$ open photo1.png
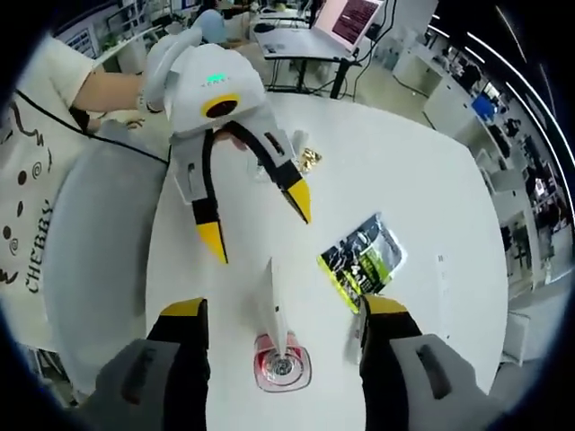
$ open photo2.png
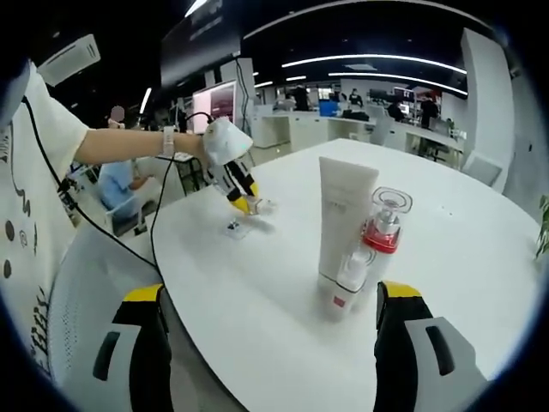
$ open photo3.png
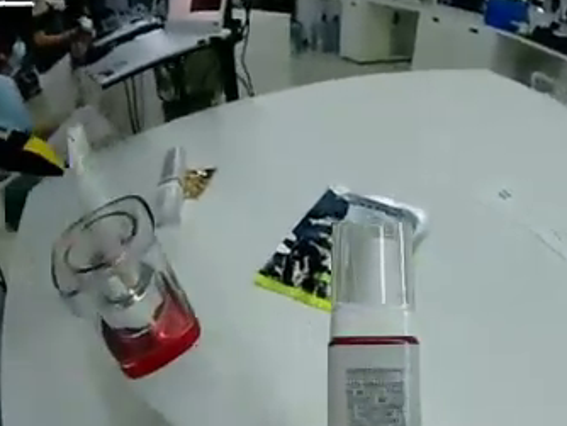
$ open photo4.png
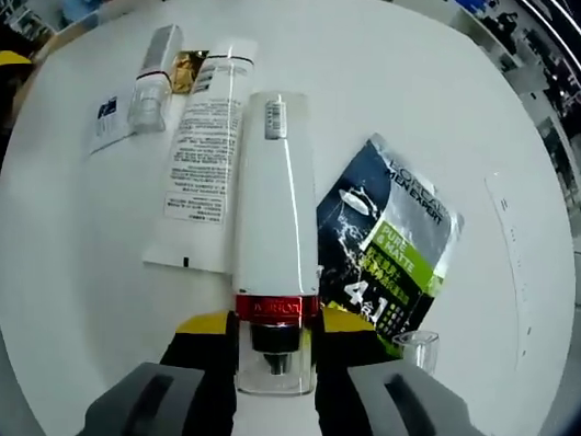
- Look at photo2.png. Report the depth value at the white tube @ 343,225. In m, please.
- 0.178 m.
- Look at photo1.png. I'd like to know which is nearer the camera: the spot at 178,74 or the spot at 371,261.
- The spot at 178,74.
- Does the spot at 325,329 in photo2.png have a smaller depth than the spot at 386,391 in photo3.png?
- No.
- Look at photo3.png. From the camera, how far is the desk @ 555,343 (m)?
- 0.215 m.
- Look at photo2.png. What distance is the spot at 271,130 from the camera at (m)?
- 3.623 m.
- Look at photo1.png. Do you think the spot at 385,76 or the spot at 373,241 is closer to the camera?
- The spot at 373,241.
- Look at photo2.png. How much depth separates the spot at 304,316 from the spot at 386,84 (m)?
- 3.112 m.
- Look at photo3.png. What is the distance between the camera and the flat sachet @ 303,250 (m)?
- 0.330 m.
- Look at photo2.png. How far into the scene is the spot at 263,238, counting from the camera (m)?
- 0.362 m.
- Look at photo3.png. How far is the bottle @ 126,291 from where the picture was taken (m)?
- 0.108 m.
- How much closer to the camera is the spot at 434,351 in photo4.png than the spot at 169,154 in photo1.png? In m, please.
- 0.237 m.
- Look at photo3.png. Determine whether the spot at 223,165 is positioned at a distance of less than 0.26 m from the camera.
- No.
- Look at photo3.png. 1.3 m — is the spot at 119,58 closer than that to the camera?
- Yes.
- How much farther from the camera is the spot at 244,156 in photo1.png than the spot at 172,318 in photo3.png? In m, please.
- 0.238 m.
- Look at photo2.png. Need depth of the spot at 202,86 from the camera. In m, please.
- 3.977 m.
